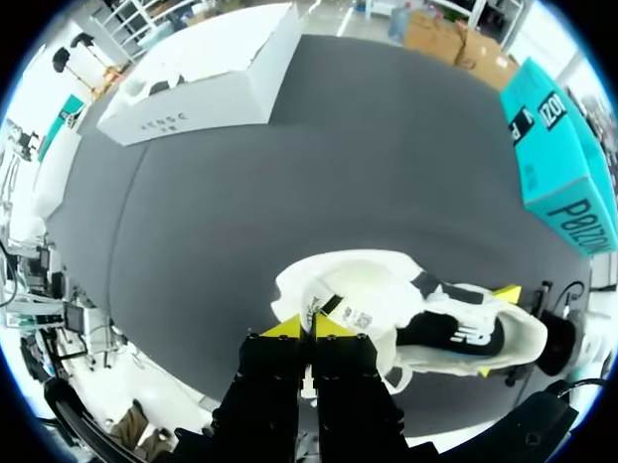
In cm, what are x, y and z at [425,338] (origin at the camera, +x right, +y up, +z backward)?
(12.7, -11.6, -18.1)

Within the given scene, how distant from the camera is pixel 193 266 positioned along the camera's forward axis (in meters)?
0.24

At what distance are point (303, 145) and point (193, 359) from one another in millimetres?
329

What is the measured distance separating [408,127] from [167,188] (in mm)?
369

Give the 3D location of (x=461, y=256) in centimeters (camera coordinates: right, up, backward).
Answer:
(19.0, -3.1, -21.1)

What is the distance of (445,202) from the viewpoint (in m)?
0.22

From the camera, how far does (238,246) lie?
23.9 cm

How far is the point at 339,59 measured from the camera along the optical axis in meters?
0.28

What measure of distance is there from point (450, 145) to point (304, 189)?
22.5 centimetres

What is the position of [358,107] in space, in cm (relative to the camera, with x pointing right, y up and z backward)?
(7.0, 17.8, -25.9)

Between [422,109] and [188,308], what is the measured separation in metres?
0.45

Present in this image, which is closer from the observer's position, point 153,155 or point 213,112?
point 213,112

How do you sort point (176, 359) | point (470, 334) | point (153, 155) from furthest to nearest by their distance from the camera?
1. point (153, 155)
2. point (176, 359)
3. point (470, 334)

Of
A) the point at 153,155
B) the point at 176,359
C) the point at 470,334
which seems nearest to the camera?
the point at 470,334

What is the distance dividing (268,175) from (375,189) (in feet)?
0.43

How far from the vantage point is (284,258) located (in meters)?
0.23

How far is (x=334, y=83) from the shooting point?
27.1 centimetres

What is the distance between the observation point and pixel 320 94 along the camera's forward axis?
0.882 feet

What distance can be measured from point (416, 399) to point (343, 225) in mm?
258

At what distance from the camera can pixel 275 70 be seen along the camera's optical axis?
24.2cm

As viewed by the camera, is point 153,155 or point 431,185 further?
point 153,155

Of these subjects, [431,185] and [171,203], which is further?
[171,203]

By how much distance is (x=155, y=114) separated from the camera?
0.23 meters
